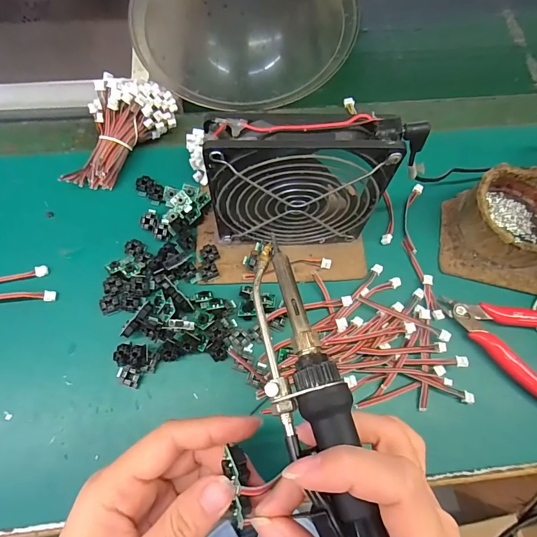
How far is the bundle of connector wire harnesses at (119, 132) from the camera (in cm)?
32.7
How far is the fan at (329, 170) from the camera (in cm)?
26.0
